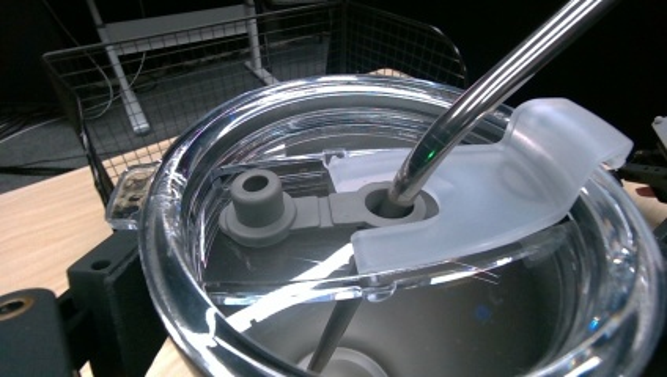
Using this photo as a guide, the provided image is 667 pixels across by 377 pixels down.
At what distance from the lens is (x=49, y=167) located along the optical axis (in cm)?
142.4

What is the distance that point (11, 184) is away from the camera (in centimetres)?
133.6

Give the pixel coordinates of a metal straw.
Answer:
(488, 87)

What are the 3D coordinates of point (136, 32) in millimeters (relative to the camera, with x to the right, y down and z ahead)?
(-988, -785, 1693)

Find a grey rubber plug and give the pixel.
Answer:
(255, 206)

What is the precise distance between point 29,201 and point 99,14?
5.310 feet

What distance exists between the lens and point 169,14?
5.840ft

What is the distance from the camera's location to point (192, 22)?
1.85m

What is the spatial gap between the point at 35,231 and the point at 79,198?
0.05 m

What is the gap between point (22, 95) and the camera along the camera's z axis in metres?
1.55

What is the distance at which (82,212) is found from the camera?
0.37 metres

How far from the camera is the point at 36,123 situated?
167.0 cm

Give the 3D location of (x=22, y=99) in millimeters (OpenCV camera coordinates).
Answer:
(-1438, -413, 1568)

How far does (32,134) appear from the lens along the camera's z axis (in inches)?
63.08
